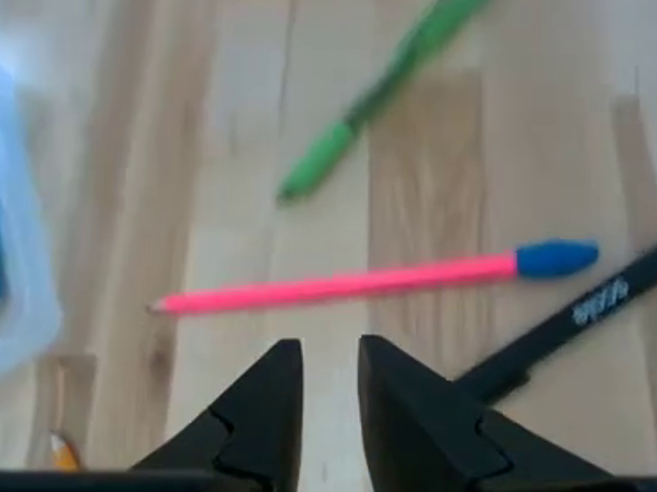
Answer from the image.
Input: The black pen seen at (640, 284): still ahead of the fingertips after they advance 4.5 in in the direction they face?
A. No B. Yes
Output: A. No
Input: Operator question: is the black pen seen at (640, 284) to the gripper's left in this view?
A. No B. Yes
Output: A. No
